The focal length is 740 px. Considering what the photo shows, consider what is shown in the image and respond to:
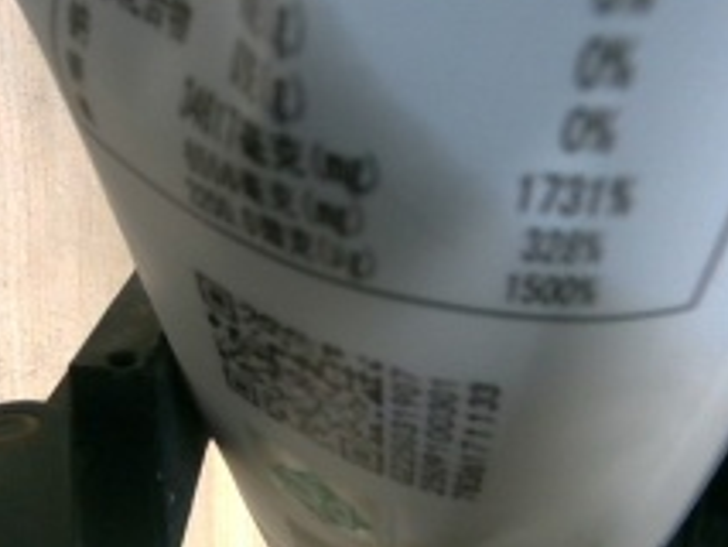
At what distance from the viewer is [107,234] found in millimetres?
189

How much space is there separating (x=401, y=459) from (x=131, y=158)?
3.6 cm

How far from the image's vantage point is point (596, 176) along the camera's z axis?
0.047 meters

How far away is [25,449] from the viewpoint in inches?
2.64

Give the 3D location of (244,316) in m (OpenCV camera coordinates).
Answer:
(-0.010, 0.004, 0.063)

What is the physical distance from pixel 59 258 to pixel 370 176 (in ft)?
0.489

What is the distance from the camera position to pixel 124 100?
5.4 centimetres

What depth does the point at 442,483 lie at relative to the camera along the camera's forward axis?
7.0 cm

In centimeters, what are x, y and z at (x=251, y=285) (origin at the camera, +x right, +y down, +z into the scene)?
(-0.9, 0.1, 6.0)

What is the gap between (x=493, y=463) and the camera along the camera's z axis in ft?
0.219

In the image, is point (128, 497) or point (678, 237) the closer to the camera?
point (678, 237)

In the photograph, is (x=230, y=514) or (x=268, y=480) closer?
(x=268, y=480)

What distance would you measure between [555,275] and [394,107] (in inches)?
0.64

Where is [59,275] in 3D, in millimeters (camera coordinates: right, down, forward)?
(-75, 0, 179)

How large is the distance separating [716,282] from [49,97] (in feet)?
0.525

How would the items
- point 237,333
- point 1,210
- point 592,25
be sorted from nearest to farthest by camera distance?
point 592,25, point 237,333, point 1,210

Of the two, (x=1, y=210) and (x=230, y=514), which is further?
(x=230, y=514)

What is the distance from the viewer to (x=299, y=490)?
0.080 meters

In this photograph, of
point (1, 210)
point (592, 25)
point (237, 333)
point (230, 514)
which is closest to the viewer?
point (592, 25)

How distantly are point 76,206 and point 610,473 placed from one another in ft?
0.495

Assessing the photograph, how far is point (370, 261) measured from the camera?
0.054 m

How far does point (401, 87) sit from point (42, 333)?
0.513 ft

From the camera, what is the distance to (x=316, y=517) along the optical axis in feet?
0.271
